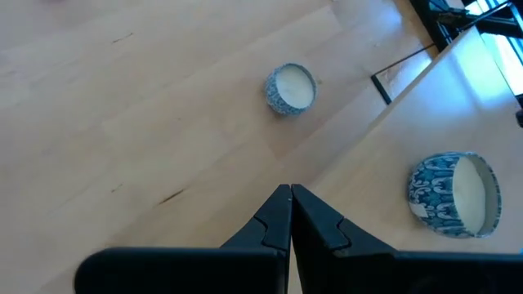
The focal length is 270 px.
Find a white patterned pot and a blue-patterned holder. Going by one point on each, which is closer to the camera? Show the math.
White patterned pot: at (291, 96), depth ≈ 31.4 cm
Blue-patterned holder: at (431, 198), depth ≈ 18.1 cm
Compare the depths: 18.1 < 31.4
Closer: blue-patterned holder
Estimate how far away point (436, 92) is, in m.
0.241
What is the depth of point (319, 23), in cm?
39.9
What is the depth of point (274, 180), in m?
0.322
